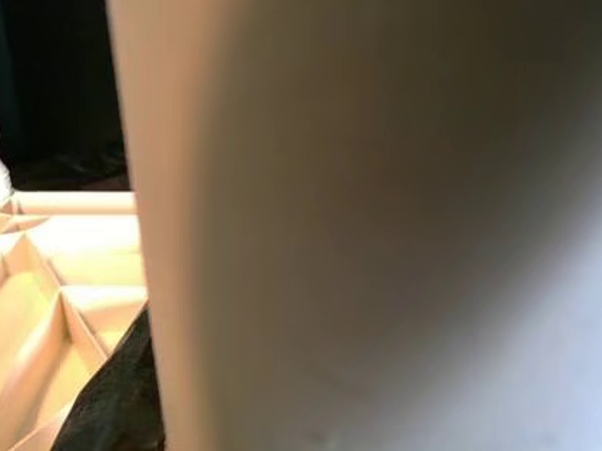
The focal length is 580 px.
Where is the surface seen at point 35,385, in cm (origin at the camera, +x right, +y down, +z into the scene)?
(-13.8, 8.3, 29.7)

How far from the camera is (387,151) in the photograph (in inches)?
1.97

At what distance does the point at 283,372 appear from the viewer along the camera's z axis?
61mm

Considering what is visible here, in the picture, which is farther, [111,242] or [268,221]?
[111,242]

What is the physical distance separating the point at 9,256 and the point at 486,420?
0.424 meters

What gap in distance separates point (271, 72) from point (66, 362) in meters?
0.306

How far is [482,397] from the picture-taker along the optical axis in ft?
0.195

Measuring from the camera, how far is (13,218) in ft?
1.512

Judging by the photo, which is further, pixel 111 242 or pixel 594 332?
pixel 111 242

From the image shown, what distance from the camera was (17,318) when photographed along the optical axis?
14.24 inches

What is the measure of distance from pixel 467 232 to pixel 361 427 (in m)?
0.024

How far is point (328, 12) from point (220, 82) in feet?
0.038

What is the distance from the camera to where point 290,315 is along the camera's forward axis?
58 millimetres

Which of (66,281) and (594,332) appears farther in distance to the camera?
(66,281)

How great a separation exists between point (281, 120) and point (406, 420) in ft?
0.111

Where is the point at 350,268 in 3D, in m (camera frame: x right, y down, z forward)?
(0.005, 0.004, 0.055)

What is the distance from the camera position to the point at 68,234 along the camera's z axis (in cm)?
44.3

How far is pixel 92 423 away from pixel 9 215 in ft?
1.480

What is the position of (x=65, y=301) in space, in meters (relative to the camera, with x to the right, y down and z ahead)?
(-0.142, 0.046, 0.346)

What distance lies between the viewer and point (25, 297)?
381mm

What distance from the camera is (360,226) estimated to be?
53mm
